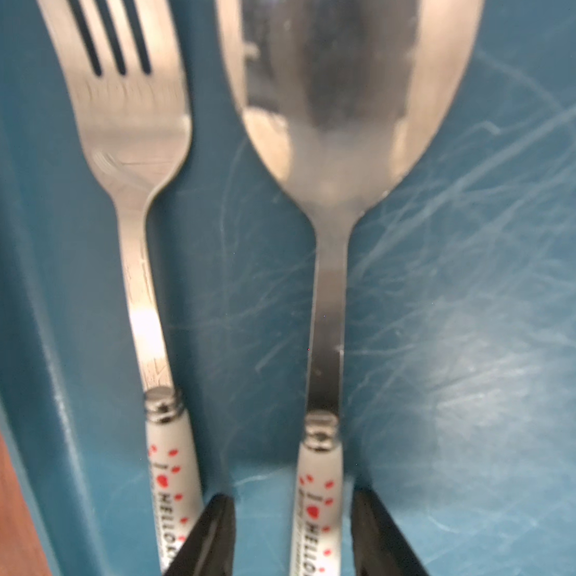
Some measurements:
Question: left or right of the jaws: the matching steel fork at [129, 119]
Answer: left

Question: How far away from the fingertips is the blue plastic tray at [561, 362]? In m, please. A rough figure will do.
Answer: 0.07

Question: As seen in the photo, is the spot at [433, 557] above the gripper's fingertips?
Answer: no

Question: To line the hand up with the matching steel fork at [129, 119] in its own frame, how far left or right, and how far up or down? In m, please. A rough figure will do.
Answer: 0.03 to the left, 0.09 up

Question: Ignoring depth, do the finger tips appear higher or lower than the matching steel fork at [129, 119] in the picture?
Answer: lower

